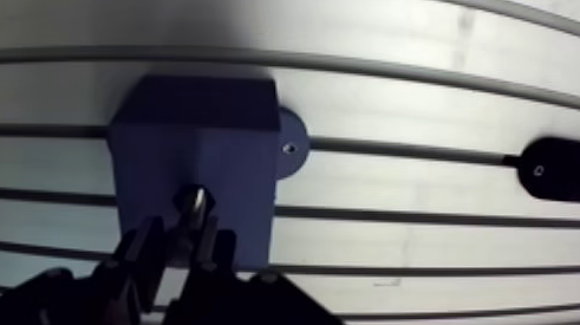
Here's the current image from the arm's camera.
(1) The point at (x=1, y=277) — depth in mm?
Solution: Its depth is about 308 mm.
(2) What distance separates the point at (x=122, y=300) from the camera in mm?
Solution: It's 119 mm away.
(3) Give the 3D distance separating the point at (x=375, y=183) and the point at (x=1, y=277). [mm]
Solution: 302 mm
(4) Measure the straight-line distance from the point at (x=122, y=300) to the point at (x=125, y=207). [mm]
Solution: 91 mm
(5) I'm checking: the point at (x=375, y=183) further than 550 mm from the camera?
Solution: no
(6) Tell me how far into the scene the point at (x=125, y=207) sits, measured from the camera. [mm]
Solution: Estimated at 203 mm.
